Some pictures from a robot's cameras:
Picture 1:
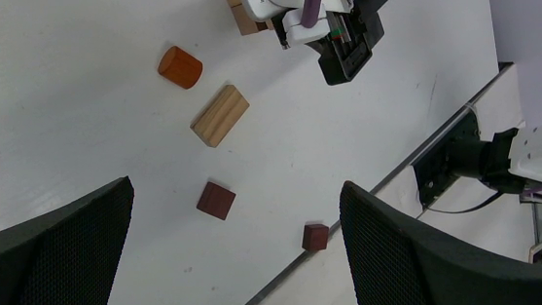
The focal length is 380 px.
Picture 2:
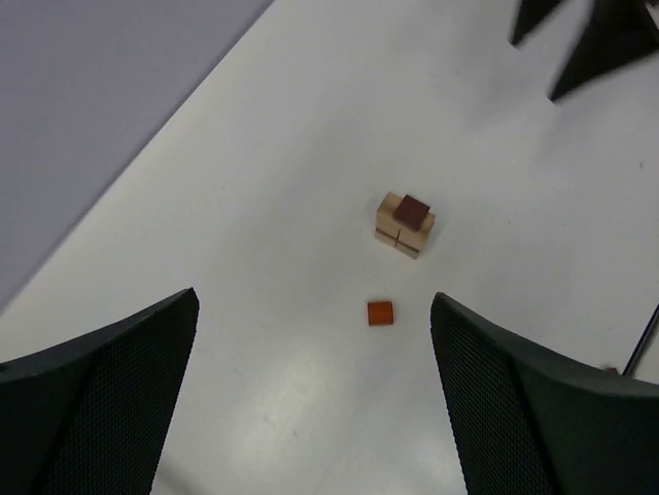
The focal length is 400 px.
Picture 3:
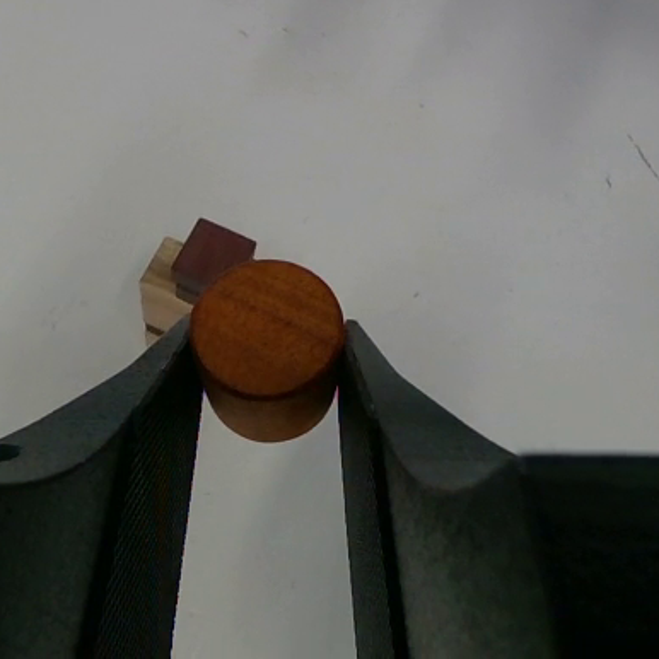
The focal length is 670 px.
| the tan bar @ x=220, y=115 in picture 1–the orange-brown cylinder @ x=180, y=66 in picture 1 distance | 6.5 cm |
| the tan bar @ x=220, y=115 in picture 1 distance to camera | 37.5 cm |
